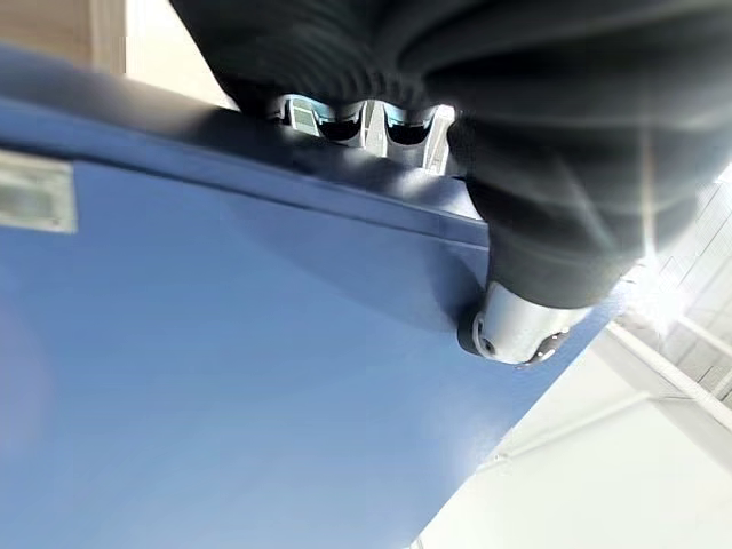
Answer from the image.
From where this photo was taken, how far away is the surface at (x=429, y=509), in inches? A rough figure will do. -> Roughly 8 in
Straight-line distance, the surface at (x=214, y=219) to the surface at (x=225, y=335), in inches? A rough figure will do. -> Roughly 1 in
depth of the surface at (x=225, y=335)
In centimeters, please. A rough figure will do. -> Roughly 9 cm
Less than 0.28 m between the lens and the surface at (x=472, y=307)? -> Yes
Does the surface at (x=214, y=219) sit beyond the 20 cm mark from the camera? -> No
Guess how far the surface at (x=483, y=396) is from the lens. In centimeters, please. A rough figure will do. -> Roughly 14 cm
